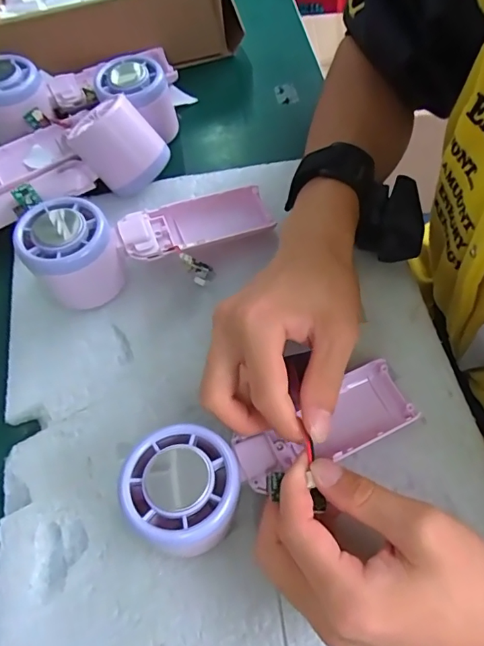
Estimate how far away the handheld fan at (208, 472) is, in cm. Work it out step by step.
Edge pixels: (128, 522), (385, 361)
Real size: about 16.3 cm
Apparent size = sqrt((385 - 128)^2 + (522 - 361)^2) = 303 px
Focal length: about 470 px
Depth = focal length * real size / apparent size = 470 * 16.3 / 303 = 25.3 cm
